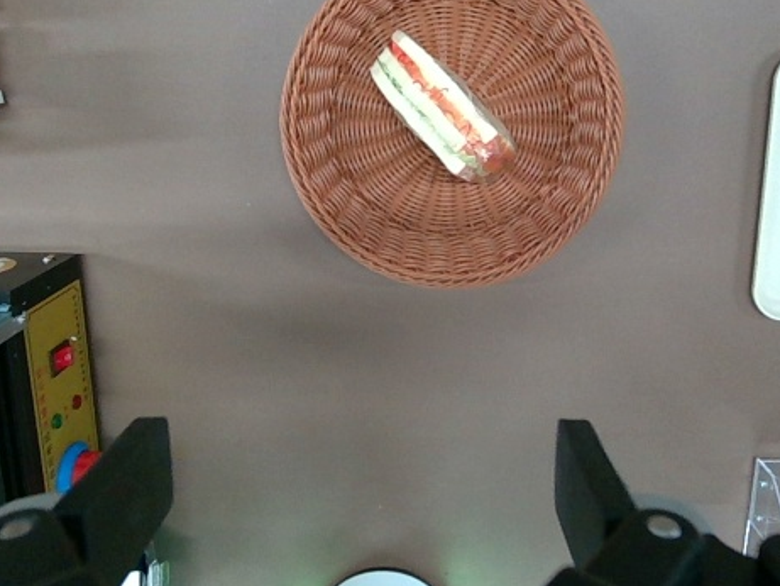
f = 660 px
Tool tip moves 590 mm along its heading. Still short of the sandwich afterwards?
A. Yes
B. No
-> B. No
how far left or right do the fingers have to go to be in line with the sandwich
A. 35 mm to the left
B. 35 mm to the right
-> B. 35 mm to the right
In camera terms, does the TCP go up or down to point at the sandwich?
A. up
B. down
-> A. up
